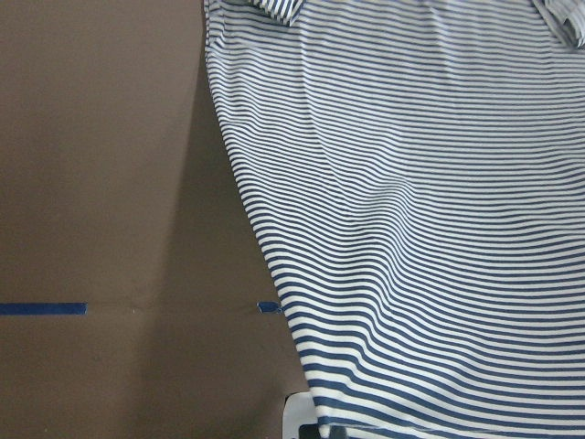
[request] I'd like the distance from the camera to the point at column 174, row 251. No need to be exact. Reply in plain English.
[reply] Close to 357 mm.
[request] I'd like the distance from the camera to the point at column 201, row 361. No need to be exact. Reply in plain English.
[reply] Close to 345 mm.
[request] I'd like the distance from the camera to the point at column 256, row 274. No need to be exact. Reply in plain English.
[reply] Close to 364 mm.
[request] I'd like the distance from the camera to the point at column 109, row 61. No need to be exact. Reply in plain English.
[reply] Close to 350 mm.
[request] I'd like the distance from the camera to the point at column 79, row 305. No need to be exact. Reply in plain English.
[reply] Close to 334 mm.
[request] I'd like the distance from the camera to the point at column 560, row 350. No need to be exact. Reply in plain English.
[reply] Close to 281 mm.
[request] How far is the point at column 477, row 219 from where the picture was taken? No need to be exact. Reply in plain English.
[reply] The point at column 477, row 219 sits about 367 mm away.
